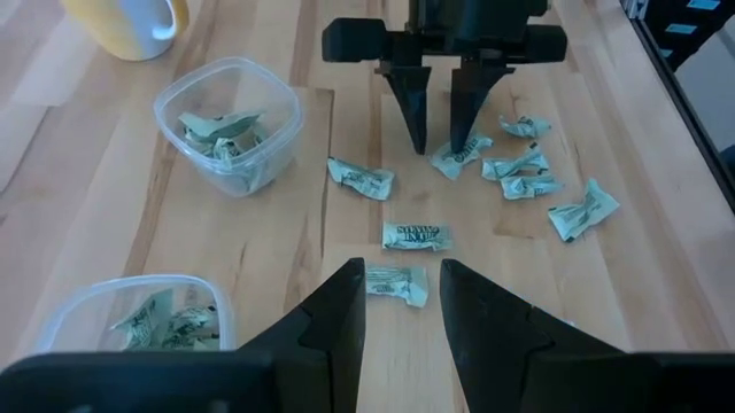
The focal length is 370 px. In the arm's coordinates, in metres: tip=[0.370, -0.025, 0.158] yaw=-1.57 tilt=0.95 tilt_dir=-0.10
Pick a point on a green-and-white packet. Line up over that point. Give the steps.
Green-and-white packet: pixel (575, 217)
Spot straight below the gripper: (358, 371)
Error right in the picture ≈ 0.172 m
Error up in the picture ≈ 0.115 m
Picture right, in the arm's axes = (cos(yaw), sin(yaw)) = (cos(-1.57), sin(-1.57)) = (0.001, -1.000)
Picture up, in the arm's axes = (-sin(yaw), cos(yaw)) = (1.000, 0.001)
Move = error right · picture right + error up · picture up = 0.172 · (0.001, -1.000) + 0.115 · (1.000, 0.001) = (0.115, -0.172) m
New position = tip + move = (0.370, -0.025) + (0.115, -0.172) = (0.485, -0.197) m
Length of the move = √(0.115² + (-0.172)²) = 0.207 m
Lined up already (within 0.02 m)? 0.207 ≥ 0.02, so no
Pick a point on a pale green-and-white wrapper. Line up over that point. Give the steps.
Pale green-and-white wrapper: pixel (371, 181)
Spot straight below the gripper: (358, 371)
Error right in the picture ≈ 0.006 m
Error up in the picture ≈ 0.135 m
Picture right, in the arm's axes = (cos(yaw), sin(yaw)) = (cos(-1.57), sin(-1.57)) = (0.001, -1.000)
Picture up, in the arm's axes = (-sin(yaw), cos(yaw)) = (1.000, 0.001)
Move = error right · picture right + error up · picture up = 0.006 · (0.001, -1.000) + 0.135 · (1.000, 0.001) = (0.135, -0.006) m
New position = tip + move = (0.370, -0.025) + (0.135, -0.006) = (0.505, -0.031) m
Length of the move = √(0.135² + (-0.006)²) = 0.135 m
Lined up already (within 0.02 m)? 0.135 ≥ 0.02, so no
